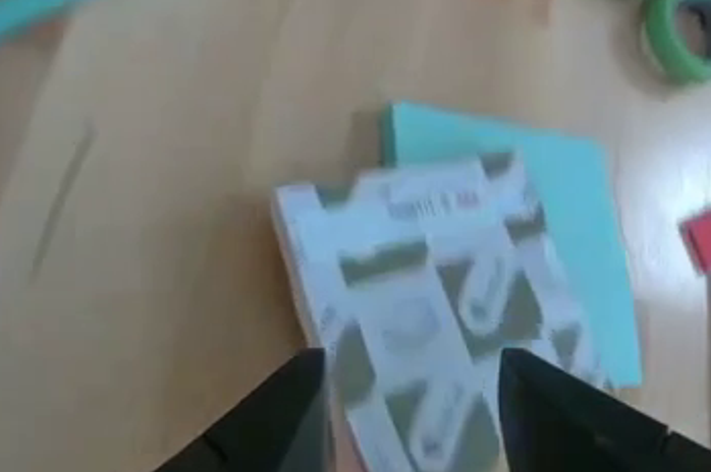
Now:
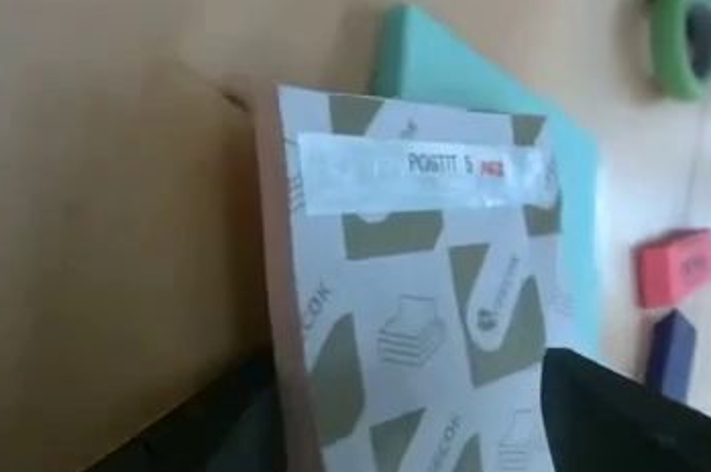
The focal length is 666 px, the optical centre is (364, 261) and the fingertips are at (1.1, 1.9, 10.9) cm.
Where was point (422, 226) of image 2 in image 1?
[409, 254]
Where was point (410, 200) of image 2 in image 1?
[395, 240]
